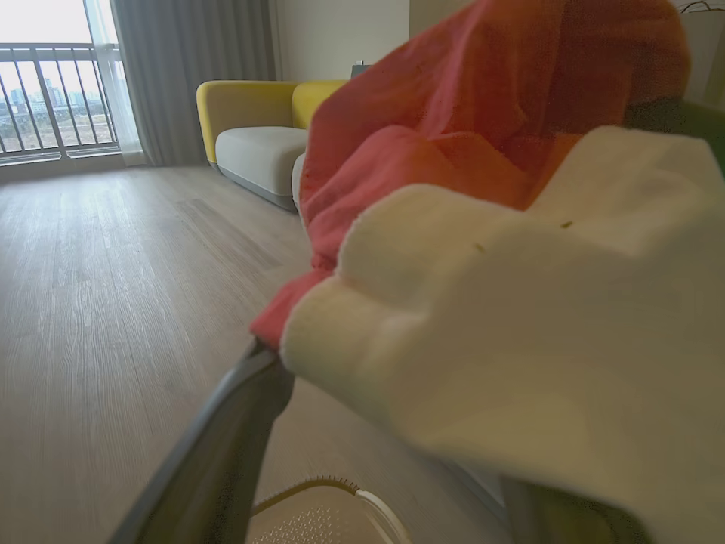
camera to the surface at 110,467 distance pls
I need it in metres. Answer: That's 0.681 metres.
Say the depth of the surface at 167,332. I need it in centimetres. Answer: I'd say 104.2 centimetres.
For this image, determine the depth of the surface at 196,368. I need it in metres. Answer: I'd estimate 0.915 metres.
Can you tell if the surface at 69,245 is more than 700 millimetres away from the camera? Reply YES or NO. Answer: YES.
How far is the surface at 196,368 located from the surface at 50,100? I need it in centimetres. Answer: It comes to 294.9 centimetres.
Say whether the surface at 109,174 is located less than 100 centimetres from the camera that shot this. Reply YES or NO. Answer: NO.
